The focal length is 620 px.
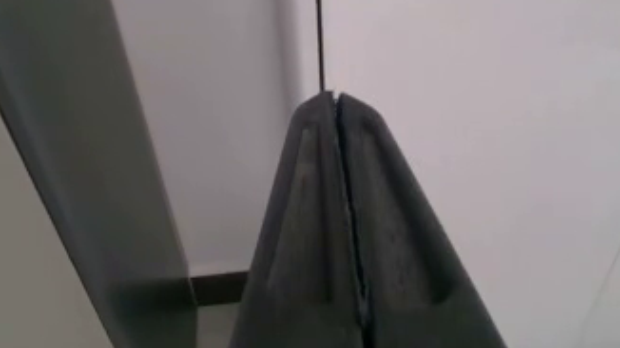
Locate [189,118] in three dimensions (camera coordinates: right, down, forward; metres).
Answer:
(-0.140, -0.063, 0.705)

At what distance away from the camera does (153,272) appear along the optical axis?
2.165ft

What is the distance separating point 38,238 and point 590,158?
40.1 centimetres

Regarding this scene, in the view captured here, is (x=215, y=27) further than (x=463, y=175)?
Yes

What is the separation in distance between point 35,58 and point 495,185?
13.11 inches

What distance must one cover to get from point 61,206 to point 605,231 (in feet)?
1.379

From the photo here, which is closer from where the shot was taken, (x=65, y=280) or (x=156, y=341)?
(x=65, y=280)

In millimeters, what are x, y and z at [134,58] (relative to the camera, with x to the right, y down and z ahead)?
(-186, -122, 641)

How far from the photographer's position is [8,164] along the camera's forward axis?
385 millimetres

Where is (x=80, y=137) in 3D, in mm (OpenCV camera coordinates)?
(-176, -28, 466)

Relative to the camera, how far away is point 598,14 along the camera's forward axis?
0.378m

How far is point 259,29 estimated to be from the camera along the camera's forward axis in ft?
2.075

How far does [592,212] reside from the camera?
0.496 m

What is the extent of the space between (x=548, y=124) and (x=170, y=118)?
42.5cm

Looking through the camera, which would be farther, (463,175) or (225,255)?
(225,255)

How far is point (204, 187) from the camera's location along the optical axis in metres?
0.782

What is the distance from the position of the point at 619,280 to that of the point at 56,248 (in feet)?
1.556

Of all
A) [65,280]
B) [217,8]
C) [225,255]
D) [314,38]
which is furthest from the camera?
[225,255]

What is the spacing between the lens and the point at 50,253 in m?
0.443

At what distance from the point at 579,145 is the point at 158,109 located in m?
0.441

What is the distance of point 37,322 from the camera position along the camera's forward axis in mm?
494

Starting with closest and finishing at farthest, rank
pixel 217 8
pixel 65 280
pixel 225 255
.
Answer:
pixel 65 280 → pixel 217 8 → pixel 225 255

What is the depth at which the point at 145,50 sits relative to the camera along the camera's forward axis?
0.637 meters
